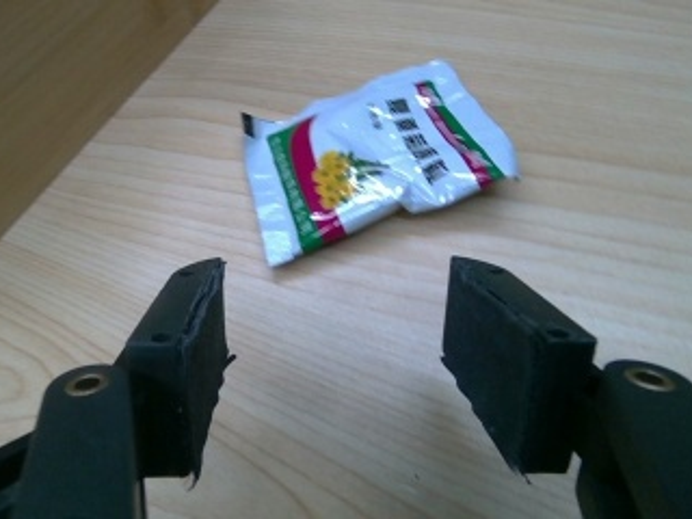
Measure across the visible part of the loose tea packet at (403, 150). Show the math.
Actual size ≈ 8.1 cm
Edges: (251, 192), (496, 125)
Size in the image = √((496 − 251)² + (192 − 125)²) = 254 px
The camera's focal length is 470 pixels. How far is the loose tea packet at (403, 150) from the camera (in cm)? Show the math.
Depth = focal length × actual size ÷ size in the image = 470 × 8.1 ÷ 254 = 15.0 cm
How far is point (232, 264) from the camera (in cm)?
14.8
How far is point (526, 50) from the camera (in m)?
0.185
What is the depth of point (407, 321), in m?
0.127
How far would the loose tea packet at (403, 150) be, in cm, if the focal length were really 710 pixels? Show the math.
Depth = focal length × actual size ÷ size in the image = 710 × 8.1 ÷ 254 = 22.6 cm
